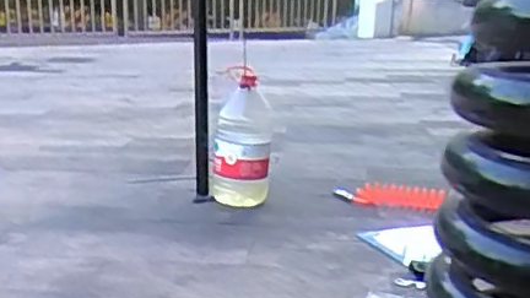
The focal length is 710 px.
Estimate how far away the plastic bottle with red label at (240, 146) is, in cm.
178.0
